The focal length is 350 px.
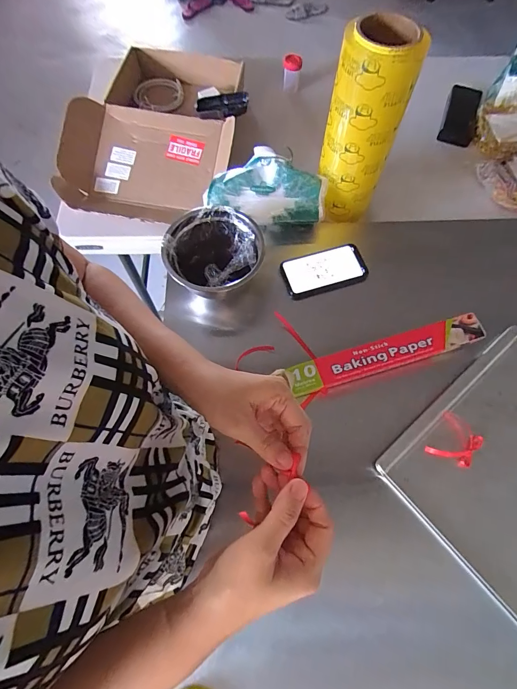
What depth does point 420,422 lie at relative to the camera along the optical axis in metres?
0.519

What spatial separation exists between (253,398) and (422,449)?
0.337m

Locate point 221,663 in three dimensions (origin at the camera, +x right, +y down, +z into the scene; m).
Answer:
(-0.044, 0.379, 0.424)

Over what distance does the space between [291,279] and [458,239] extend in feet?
1.079

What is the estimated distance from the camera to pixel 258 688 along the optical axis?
411mm

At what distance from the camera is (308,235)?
659 mm

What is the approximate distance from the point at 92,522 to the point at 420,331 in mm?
482

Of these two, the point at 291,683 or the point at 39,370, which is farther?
the point at 291,683

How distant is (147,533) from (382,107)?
584 mm

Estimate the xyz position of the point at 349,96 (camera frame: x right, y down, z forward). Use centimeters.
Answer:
(12.8, -35.1, 49.2)

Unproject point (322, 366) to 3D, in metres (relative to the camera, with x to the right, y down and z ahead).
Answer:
(0.093, 0.032, 0.512)

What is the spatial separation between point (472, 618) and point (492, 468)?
18.8cm

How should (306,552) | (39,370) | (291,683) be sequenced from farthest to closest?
(291,683) > (306,552) > (39,370)

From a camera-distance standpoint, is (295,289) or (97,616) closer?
(97,616)

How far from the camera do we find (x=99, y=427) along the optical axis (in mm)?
233

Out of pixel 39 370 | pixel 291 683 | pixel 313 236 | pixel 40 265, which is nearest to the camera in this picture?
pixel 39 370

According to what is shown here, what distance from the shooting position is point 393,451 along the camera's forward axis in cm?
50.2

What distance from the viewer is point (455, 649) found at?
1.419ft

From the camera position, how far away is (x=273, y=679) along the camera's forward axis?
41.5 centimetres

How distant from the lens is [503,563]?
465mm

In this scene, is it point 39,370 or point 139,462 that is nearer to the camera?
point 39,370

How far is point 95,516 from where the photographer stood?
0.226 metres
